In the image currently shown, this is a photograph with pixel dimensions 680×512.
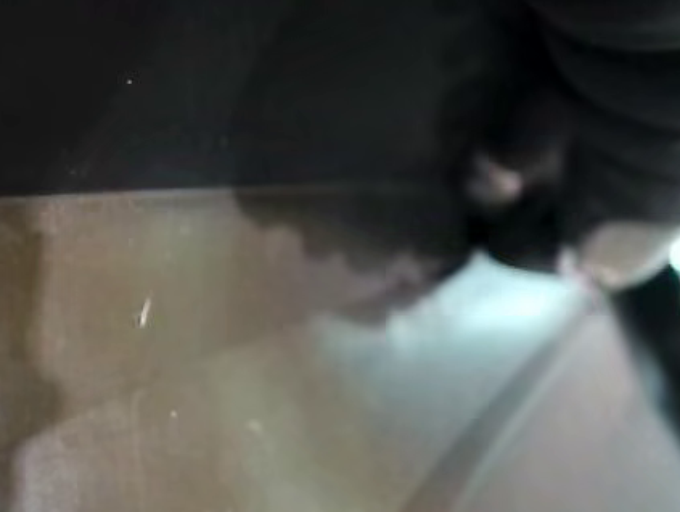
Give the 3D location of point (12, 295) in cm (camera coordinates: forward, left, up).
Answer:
(4.0, 2.8, -0.3)

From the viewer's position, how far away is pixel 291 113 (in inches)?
2.35

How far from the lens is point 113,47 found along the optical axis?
0.043 m

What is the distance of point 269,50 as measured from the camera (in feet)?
0.178

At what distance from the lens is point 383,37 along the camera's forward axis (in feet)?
0.208

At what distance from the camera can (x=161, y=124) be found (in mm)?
48

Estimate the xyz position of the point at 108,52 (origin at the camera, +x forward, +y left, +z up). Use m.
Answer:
(0.043, 0.020, 0.018)

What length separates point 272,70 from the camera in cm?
5.5

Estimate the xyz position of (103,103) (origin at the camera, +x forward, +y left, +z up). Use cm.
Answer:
(4.3, 2.1, 1.3)

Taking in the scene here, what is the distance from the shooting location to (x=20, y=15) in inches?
1.48

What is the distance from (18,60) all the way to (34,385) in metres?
0.027

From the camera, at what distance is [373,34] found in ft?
0.205

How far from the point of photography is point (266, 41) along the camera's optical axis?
0.053 metres
